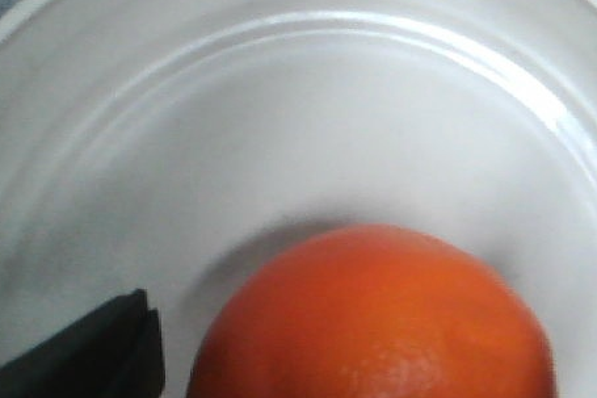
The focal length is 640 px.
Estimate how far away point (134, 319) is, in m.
0.09
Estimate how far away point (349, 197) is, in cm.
16.1
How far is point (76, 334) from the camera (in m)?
0.08
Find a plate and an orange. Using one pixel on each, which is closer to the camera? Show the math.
Plate: at (364, 93), depth ≈ 16.5 cm
Orange: at (370, 378), depth ≈ 9.7 cm
Compare the depths: 9.7 < 16.5
Closer: orange
